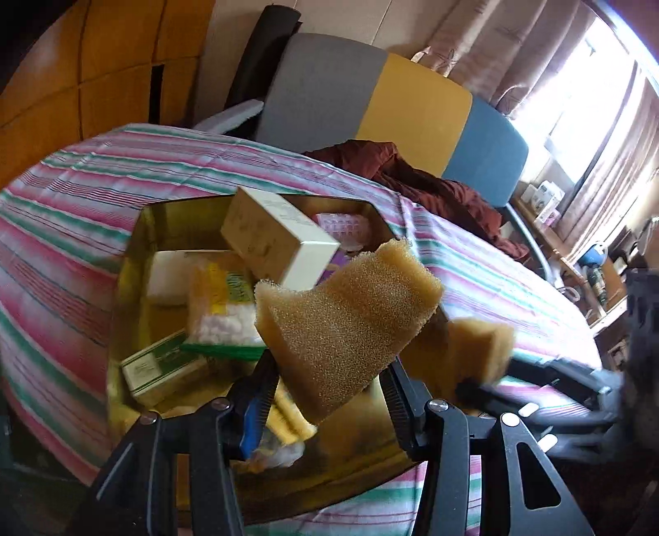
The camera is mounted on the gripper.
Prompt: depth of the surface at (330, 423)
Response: 18.6 centimetres

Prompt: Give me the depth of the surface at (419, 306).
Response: 9.9 centimetres

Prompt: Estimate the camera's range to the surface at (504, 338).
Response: 12.8 centimetres

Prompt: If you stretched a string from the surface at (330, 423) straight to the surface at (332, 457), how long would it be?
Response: 2.9 centimetres

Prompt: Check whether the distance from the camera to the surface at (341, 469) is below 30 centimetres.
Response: Yes

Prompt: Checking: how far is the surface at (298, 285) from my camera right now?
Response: 20.8 centimetres

